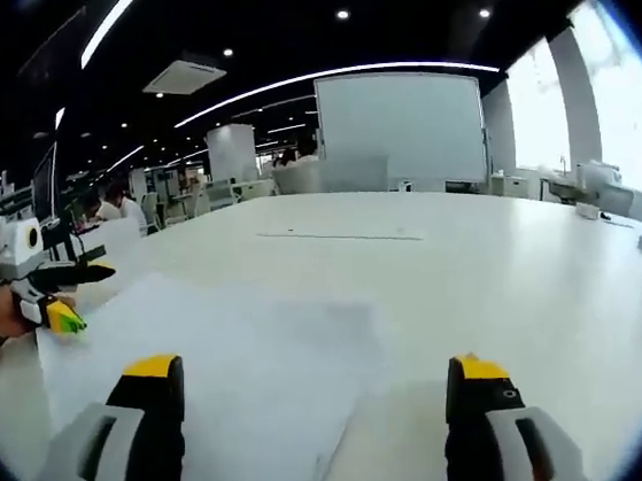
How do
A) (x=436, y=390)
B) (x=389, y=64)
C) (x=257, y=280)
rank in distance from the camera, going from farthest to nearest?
(x=389, y=64), (x=257, y=280), (x=436, y=390)

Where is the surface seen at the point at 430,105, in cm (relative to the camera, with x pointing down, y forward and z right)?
(-70.1, 100.9, 56.0)

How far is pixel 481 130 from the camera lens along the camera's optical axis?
976mm

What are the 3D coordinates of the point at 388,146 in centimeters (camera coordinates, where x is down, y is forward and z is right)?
(-48.0, 113.1, 34.4)

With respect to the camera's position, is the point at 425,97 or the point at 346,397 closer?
the point at 346,397

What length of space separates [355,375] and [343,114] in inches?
48.78

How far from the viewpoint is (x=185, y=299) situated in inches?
9.15

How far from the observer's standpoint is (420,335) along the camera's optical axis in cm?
15.3

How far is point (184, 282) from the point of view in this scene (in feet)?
0.899

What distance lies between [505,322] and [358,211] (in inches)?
18.03

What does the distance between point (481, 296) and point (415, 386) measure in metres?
0.123

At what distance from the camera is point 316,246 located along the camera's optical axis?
364 millimetres

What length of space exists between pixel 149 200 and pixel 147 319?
9.126 feet

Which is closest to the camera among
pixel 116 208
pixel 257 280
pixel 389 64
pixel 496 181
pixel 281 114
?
pixel 257 280

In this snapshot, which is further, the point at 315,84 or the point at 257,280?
the point at 315,84

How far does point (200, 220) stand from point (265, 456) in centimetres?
77.1

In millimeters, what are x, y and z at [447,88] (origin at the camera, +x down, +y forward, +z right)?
(-800, 954, 661)

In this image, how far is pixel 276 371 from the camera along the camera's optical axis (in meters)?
0.134

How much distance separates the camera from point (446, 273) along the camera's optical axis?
0.234m

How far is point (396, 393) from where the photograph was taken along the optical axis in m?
0.109

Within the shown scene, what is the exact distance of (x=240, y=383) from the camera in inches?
4.84

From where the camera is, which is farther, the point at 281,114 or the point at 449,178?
the point at 281,114

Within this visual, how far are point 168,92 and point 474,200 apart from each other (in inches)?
156.00
